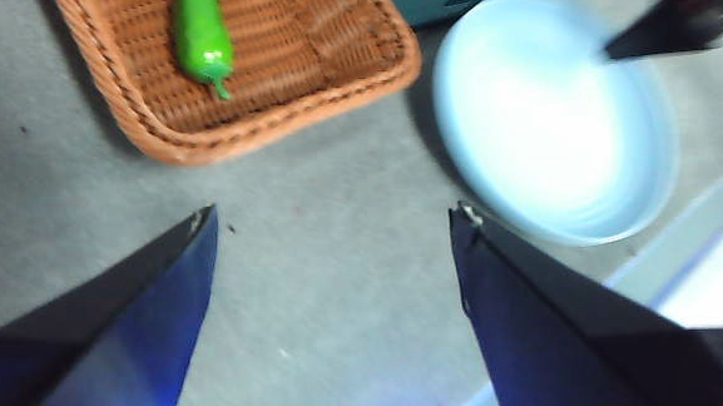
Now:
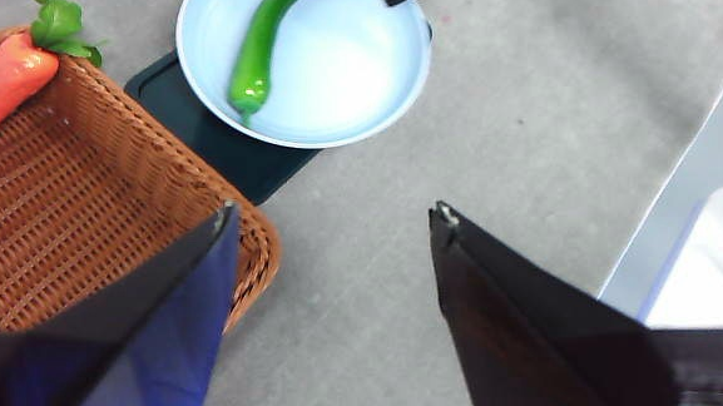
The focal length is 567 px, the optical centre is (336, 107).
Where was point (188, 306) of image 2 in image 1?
on the gripper
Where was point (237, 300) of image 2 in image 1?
[375, 82]
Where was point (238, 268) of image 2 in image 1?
[365, 68]
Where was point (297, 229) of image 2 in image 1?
hidden
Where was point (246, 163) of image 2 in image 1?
hidden
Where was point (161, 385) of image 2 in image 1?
on the gripper
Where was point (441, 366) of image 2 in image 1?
hidden
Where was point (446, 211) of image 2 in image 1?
on the gripper
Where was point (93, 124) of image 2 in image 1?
out of view
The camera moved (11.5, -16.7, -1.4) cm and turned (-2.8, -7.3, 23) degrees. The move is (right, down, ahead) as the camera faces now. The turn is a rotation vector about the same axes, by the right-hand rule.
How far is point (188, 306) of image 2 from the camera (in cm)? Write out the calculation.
Match in image 1: it moves with the camera, so can't triangulate
Estimated depth ≈ 9.6 cm
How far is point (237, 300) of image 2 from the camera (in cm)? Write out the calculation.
Match in image 1: (375, 82)
Lens distortion: small
Without the rotation = (375, 82) rotated by (2.8, 7.3, -23) degrees = (428, 26)
Parallax in y = 26 - 300 = -274 px
Pixels from centre = 26 - 107 = -81 px
Depth = (focal length × move down - pixels from centre × move ahead) / parallax = (567 × (-16.7) - (-81) × (-1.4)) / (-274) = (-9468.9 - 113.4) / (-274) = -9582.3 / (-274) = 35.0 cm
